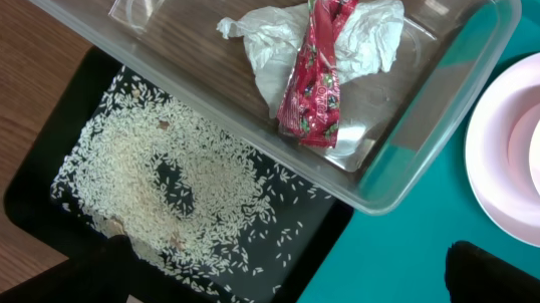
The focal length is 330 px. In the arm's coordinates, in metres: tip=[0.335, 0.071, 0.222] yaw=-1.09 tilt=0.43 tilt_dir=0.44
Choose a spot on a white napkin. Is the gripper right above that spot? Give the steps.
White napkin: pixel (272, 27)
Spot straight below the gripper: (288, 167)
Gap right in the image ≈ -0.013 m
Gap up in the image ≈ 0.118 m
Image right, in the arm's axes = (cos(yaw), sin(yaw)) = (cos(-1.09), sin(-1.09)) = (0.462, -0.887)
Image up, in the arm's axes = (-sin(yaw), cos(yaw)) = (0.887, 0.462)
Move = gap right × image right + gap up × image up = -0.013 × (0.462, -0.887) + 0.118 × (0.887, 0.462) = (0.099, 0.066) m
Goal = tip + move = (0.335, 0.071) + (0.099, 0.066) = (0.434, 0.137) m
Distance to move = √(0.099² + 0.066²) = 0.119 m
Lined up (within 0.02 m)? 0.119 ≥ 0.02, so no
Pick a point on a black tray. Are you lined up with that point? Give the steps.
Black tray: pixel (37, 216)
Spot straight below the gripper: (288, 167)
Gap right in the image ≈ -0.239 m
Gap up in the image ≈ -0.047 m
Image right, in the arm's axes = (cos(yaw), sin(yaw)) = (cos(-1.09), sin(-1.09)) = (0.462, -0.887)
Image up, in the arm's axes = (-sin(yaw), cos(yaw)) = (0.887, 0.462)
Move = gap right × image right + gap up × image up = -0.239 × (0.462, -0.887) + (-0.047) × (0.887, 0.462) = (-0.152, 0.190) m
Goal = tip + move = (0.335, 0.071) + (-0.152, 0.190) = (0.183, 0.261) m
Distance to move = √((-0.152)² + 0.190²) = 0.243 m
Lined up (within 0.02 m)? 0.243 ≥ 0.02, so no
